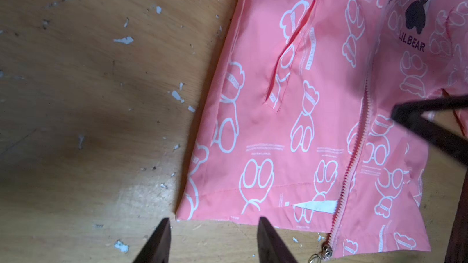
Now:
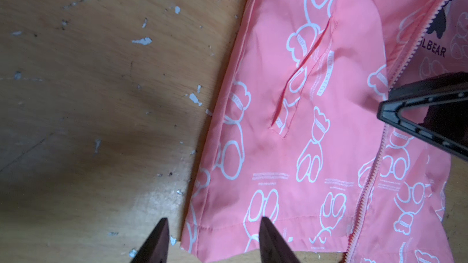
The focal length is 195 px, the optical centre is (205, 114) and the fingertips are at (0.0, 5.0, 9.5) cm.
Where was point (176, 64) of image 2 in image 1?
[159, 63]
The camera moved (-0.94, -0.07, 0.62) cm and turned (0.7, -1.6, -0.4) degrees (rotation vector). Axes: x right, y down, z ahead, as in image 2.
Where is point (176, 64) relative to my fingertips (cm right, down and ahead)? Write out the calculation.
In image 1: (159, 63)
Lens distortion: small
Without the rotation = (159, 63) rotated by (-0.7, 1.6, 0.4) degrees = (165, 66)
Parallax in x = 165 - 176 = -11 px
Pixels from centre = 165 - 205 = -40 px
Depth = (focal length * move right - pixels from centre * move ahead) / parallax = (195 * (-0.94) - (-40) * 0.62) / (-11) = (-183.3 - (-24.8)) / (-11) = -158.5 / (-11) = 14.4 cm
Right of the camera: about -2.1 cm
Down from the camera: about -3.4 cm
Offset = (right, down, depth) - fingertips = (-2.1, -3.4, 14.4) - (0.0, 5.0, 9.5) = (-2.1, -8.4, 4.9) cm
Between the fingers? no
